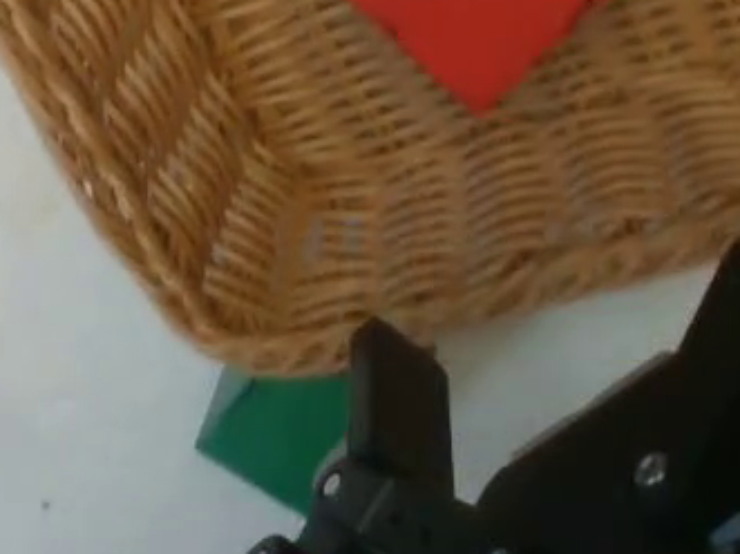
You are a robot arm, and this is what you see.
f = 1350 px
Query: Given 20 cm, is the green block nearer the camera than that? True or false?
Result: False
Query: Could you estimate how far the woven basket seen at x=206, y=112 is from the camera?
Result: About 37.2 cm
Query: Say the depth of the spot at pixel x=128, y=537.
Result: About 48.0 cm
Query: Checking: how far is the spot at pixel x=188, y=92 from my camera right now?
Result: About 36.7 cm
